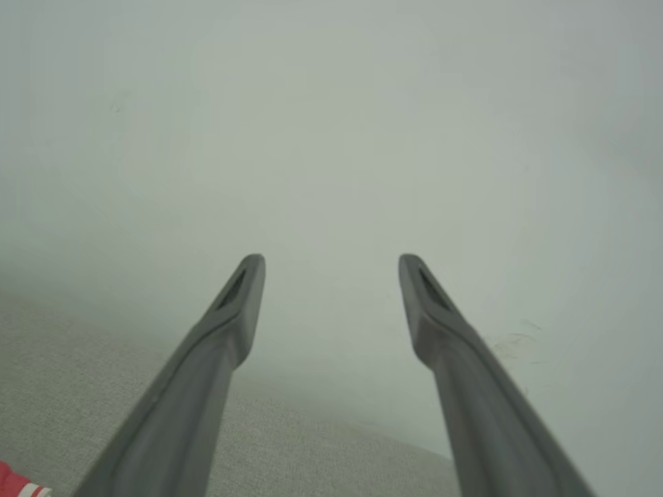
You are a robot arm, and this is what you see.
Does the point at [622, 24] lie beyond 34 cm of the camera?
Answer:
yes
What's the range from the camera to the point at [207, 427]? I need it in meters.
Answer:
~0.07 m
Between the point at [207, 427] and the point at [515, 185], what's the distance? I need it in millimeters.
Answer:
~537 mm
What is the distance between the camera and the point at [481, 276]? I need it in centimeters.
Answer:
~53 cm
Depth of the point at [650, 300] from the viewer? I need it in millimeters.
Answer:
~518 mm
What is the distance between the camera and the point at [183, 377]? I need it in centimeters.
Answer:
~7 cm
